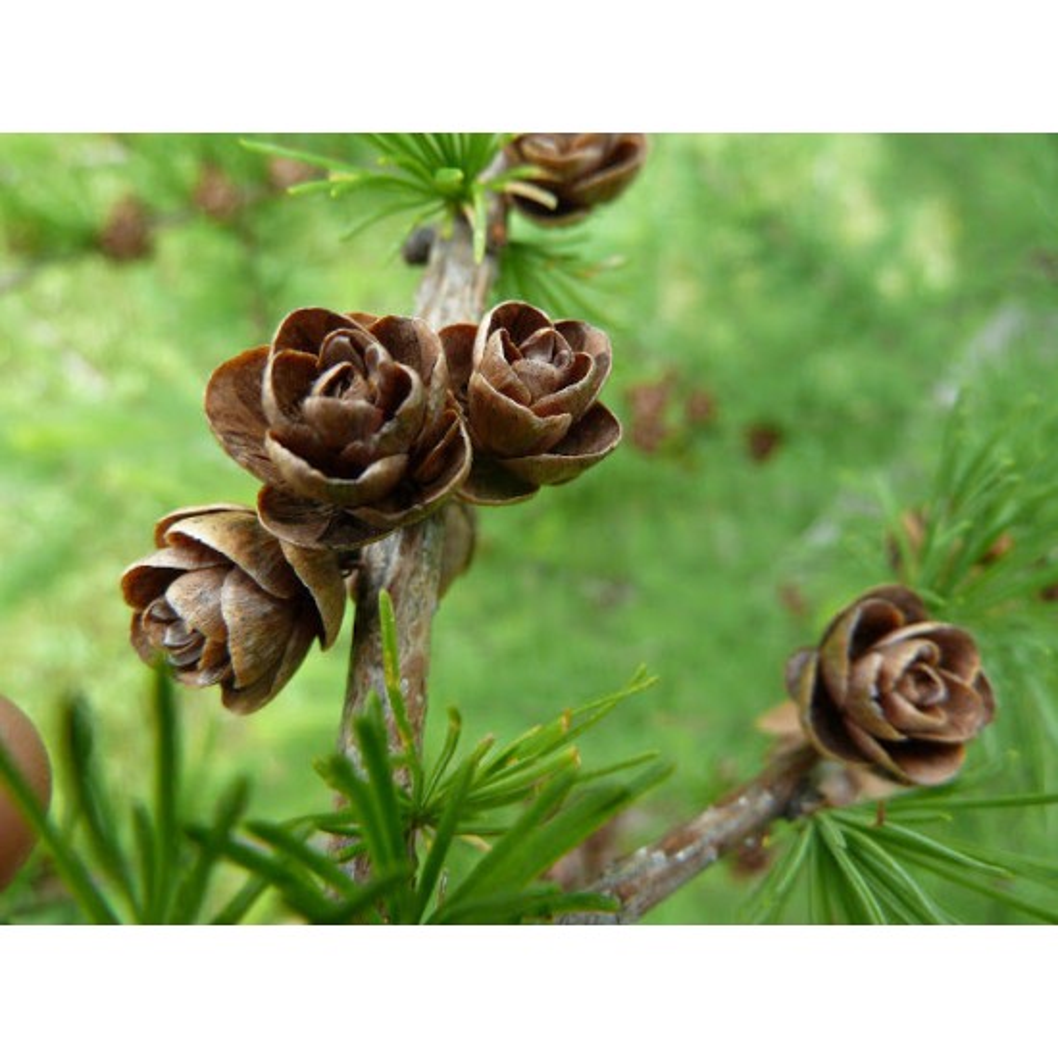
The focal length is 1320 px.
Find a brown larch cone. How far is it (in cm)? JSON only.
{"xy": [343, 426], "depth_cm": 7.6}
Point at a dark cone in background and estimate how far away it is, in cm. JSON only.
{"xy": [574, 172], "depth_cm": 10.2}
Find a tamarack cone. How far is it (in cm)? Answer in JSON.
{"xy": [231, 603], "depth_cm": 7.9}
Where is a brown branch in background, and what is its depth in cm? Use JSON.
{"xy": [706, 837], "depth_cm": 9.2}
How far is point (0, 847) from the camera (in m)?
0.083
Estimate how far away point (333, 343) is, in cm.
7.9
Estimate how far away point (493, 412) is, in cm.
7.9
